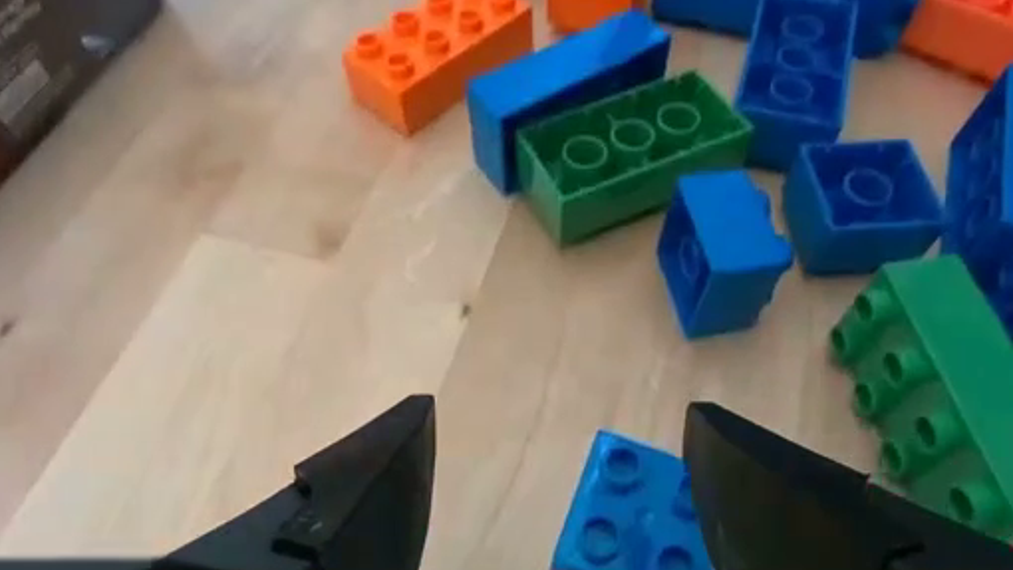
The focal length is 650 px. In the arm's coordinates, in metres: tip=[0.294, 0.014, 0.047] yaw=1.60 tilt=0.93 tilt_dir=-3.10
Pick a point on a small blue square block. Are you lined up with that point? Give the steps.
Small blue square block: at (626, 529)
Going straight down, the gripper lands at: (555, 524)
Offset right in the image ≈ 0.016 m
Offset up in the image ≈ -0.002 m
Image right, in the arm's axes = (cos(yaw), sin(yaw)) = (cos(1.60), sin(1.60)) = (-0.029, 1.000)
Image up, in the arm's axes = (-sin(yaw), cos(yaw)) = (-1.000, -0.029)
Move = offset right × image right + offset up × image up = 0.016 × (-0.029, 1.000) + (-0.002) × (-1.000, -0.029) = (0.002, 0.016) m
Goal = tip + move = (0.294, 0.014) + (0.002, 0.016) = (0.296, 0.030) m
Length of the move = √(0.002² + 0.016²) = 0.016 m
Lined up (within 0.02 m)? 0.016 < 0.02, so yes
